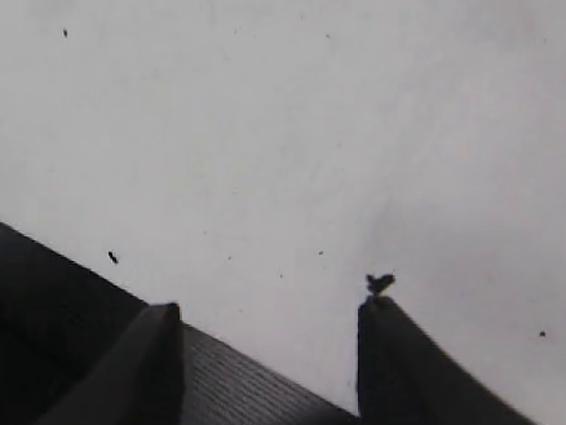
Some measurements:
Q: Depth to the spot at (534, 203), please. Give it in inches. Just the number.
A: 11.5
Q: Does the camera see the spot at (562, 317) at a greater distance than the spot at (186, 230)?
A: no
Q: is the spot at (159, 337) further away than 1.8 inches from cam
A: yes
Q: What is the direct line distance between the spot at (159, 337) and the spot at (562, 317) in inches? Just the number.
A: 9.1
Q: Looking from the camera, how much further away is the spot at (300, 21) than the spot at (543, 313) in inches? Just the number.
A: 2.0
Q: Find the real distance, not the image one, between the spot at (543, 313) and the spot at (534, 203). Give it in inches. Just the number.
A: 1.9
